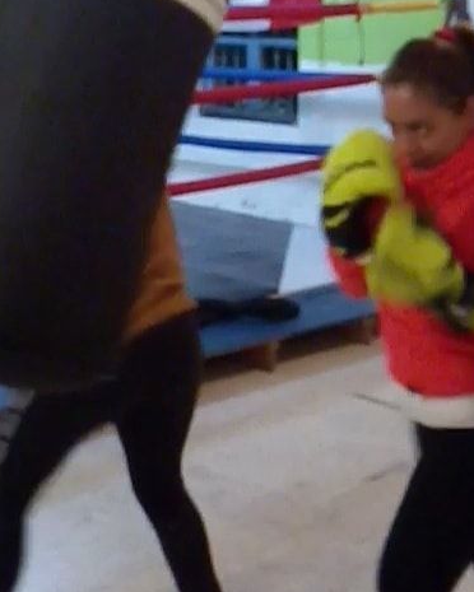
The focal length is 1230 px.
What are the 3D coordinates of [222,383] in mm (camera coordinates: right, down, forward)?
(-49, 295, 4180)

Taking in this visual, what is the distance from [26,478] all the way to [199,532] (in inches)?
14.4

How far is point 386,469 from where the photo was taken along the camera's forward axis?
3.42 metres

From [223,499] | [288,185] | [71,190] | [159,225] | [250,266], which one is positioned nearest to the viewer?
[71,190]

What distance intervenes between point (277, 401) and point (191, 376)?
1871mm

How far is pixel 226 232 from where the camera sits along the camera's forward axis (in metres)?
6.38

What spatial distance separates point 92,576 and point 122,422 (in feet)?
2.59

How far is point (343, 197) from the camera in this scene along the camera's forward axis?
1726 mm

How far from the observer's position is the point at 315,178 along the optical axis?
6.69m

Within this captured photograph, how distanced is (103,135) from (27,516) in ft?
3.40

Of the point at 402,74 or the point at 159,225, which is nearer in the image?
the point at 402,74

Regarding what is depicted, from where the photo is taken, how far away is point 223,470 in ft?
11.2

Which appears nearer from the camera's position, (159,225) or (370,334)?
(159,225)

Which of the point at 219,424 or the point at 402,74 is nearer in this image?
the point at 402,74

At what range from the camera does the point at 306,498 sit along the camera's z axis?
3.22 meters

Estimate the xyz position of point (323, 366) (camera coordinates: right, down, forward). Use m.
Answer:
(0.30, 0.25, 4.37)

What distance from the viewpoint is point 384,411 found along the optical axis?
3.89 metres

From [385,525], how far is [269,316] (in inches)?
56.6

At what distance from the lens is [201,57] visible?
1393 mm

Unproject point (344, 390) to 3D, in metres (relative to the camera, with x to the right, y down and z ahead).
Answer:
(0.36, 0.31, 4.10)

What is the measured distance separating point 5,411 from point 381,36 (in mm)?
4682

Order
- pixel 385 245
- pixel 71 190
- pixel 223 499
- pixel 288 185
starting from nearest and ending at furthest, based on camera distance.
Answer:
pixel 71 190
pixel 385 245
pixel 223 499
pixel 288 185

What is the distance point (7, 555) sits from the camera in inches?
85.0
